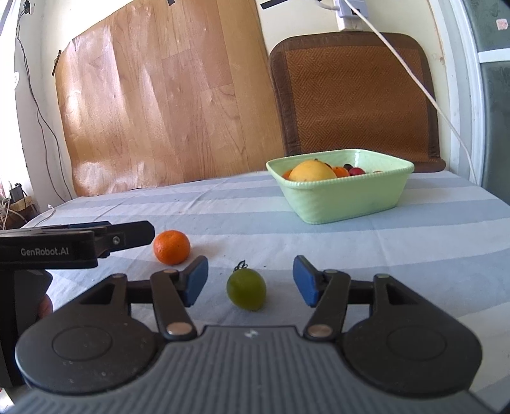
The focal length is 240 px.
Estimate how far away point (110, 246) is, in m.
0.134
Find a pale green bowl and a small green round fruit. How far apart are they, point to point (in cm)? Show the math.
Pale green bowl: at (337, 199), depth ≈ 23.6 cm
Small green round fruit: at (245, 283), depth ≈ 15.6 cm
Gap in the image plane ≈ 11.2 cm
Depth gap = 23.6 - 15.6 = 8.0 cm
Straight-line distance = √(gap in the image plane² + depth gap²) = √(11.2² + 8.0²) = 13.8 cm
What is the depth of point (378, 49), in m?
0.375
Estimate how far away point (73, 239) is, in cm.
9.6
